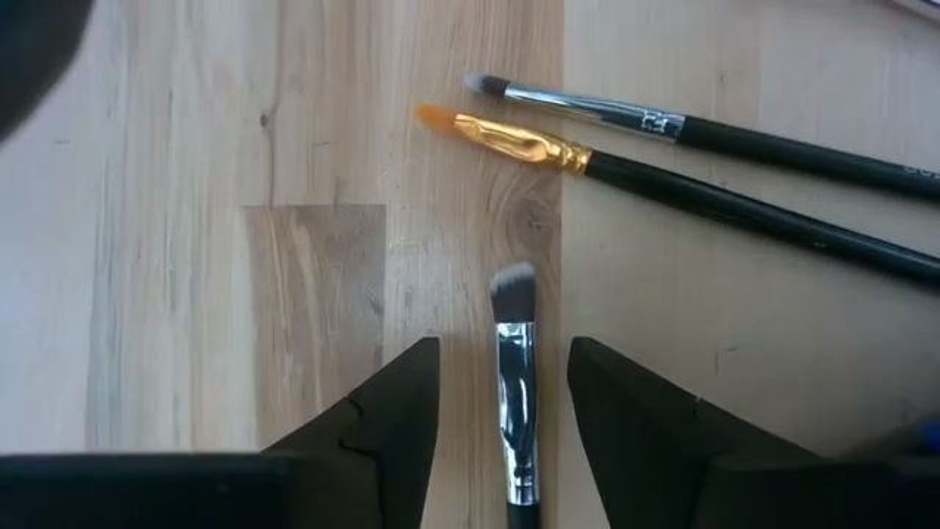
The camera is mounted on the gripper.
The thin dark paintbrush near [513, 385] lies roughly 0.8 cm from the fingertips.
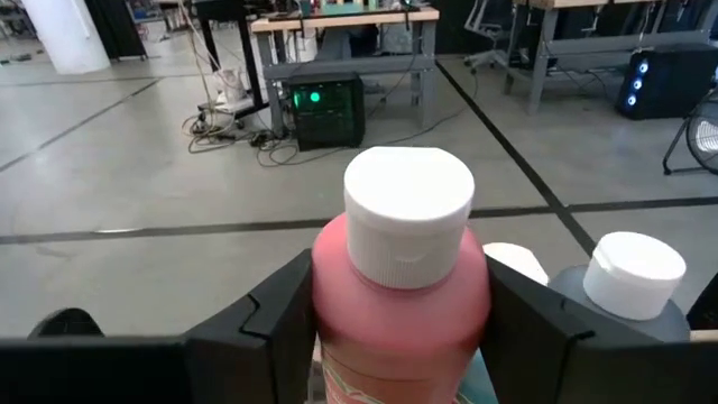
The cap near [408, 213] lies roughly 4.3 cm from the fingertips.
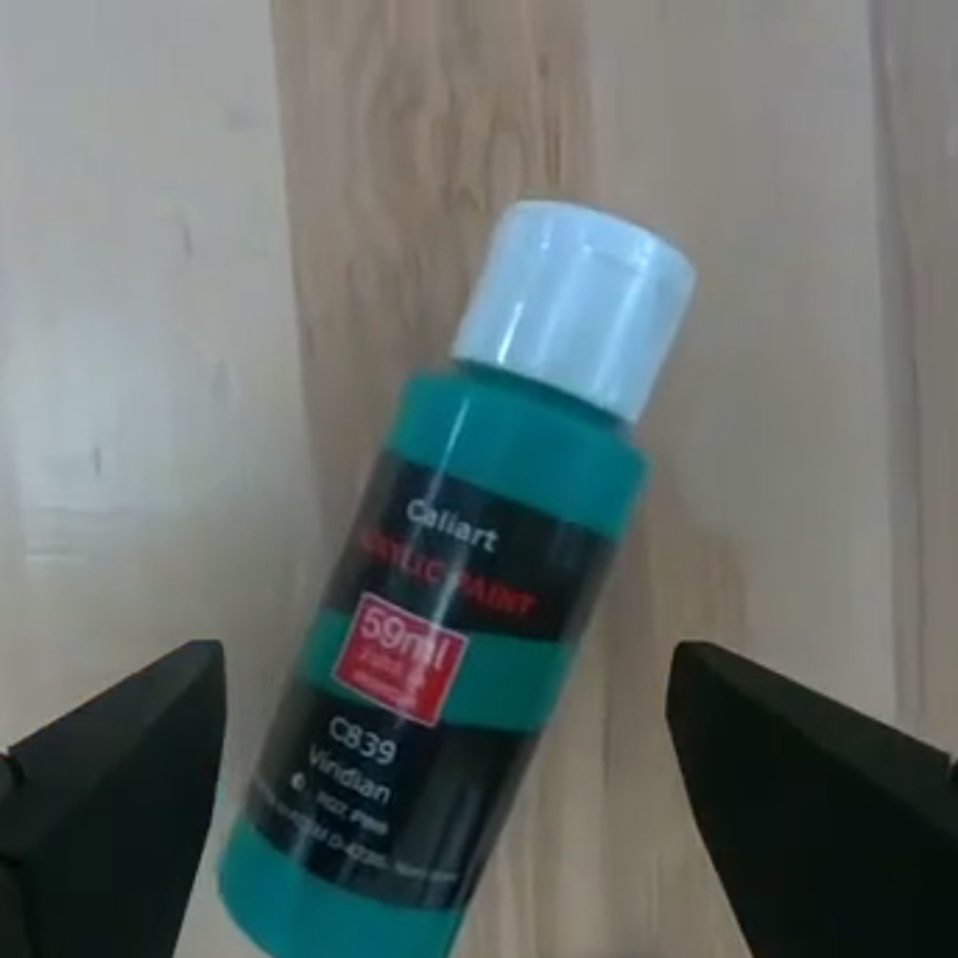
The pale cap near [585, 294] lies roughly 4.7 cm from the fingertips.
